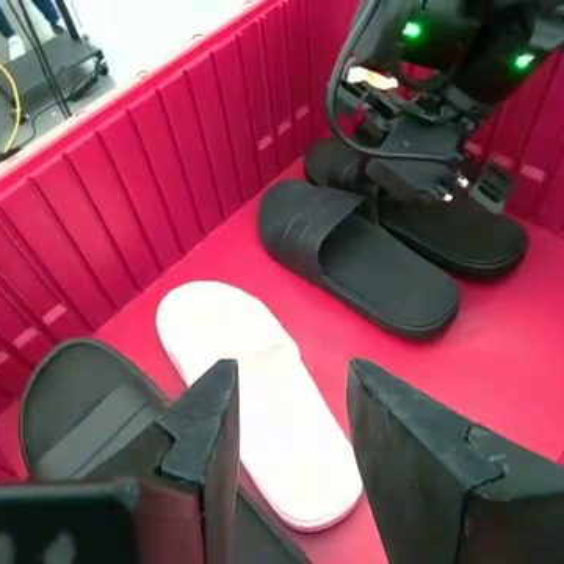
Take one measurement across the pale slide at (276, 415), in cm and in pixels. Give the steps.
True size ≈ 24.6 cm
Edge pixels: (186, 284), (345, 516)
Size in the image = sqrt((345 - 186)^2 + (516 - 284)^2) = 281 px
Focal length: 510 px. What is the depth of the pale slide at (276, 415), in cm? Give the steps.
Depth = focal length * true size / size in the image = 510 * 24.6 / 281 = 44.6 cm
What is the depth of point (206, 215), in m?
0.545
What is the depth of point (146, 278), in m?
0.526
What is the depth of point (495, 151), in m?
0.495
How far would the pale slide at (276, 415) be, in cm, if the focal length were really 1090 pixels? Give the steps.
Depth = focal length * true size / size in the image = 1090 * 24.6 / 281 = 95.4 cm
